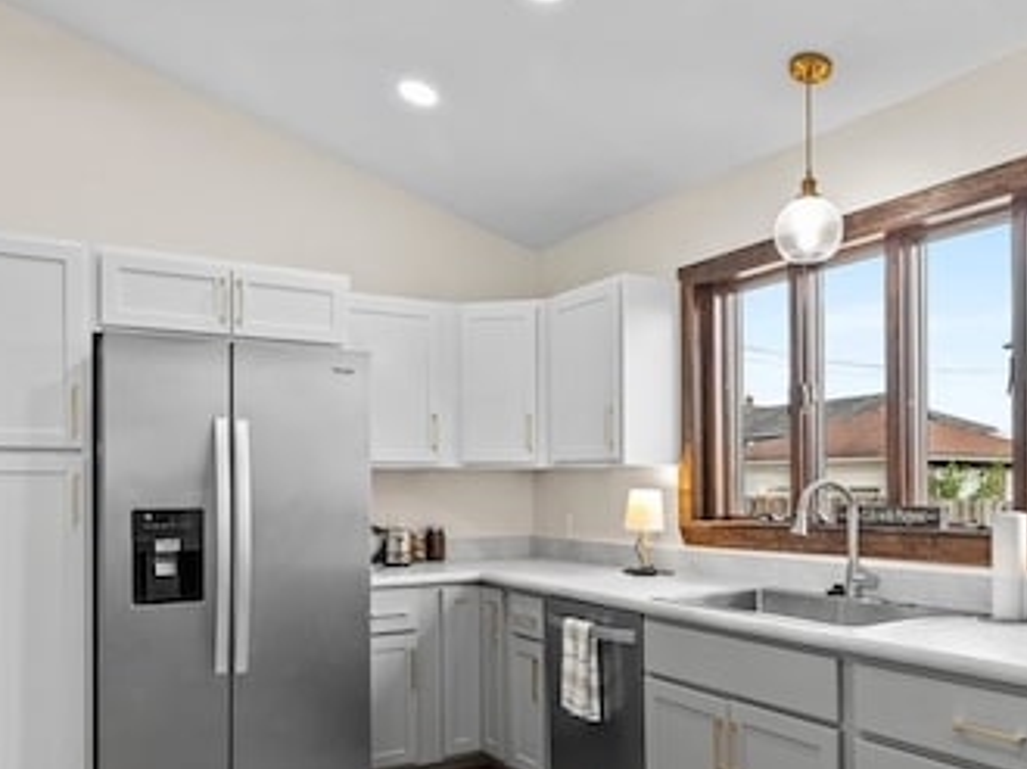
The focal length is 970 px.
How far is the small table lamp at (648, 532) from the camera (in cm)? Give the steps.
Edges: (645, 487), (645, 576)
Physical size ≈ 37.1 cm
Size in the image = 576 - 487 = 89 px
Distance = focal length × physical size / size in the image = 970 × 37.1 / 89 = 404.3 cm
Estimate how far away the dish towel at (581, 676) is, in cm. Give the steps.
Edges: (577, 617), (582, 720)
Physical size ≈ 36.0 cm
Size in the image = √((582 - 577)² + (720 - 617)²) = 103 px
Distance = focal length × physical size / size in the image = 970 × 36.0 / 103 = 339.0 cm
